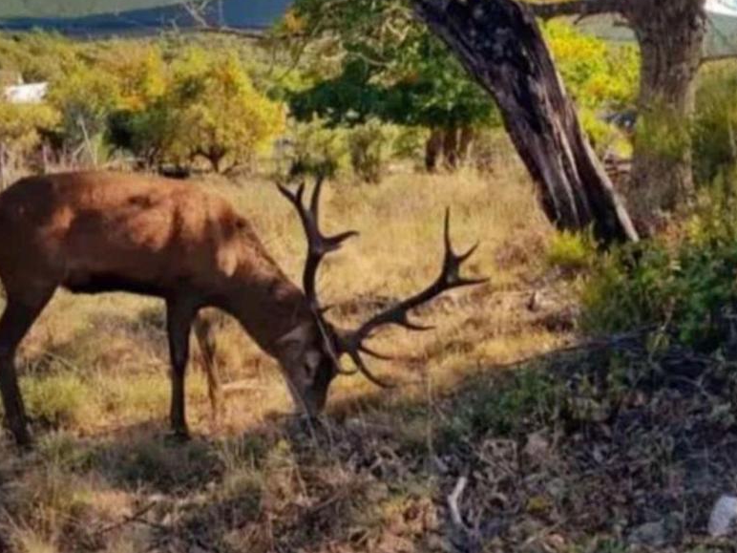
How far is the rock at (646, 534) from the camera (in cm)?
405.9
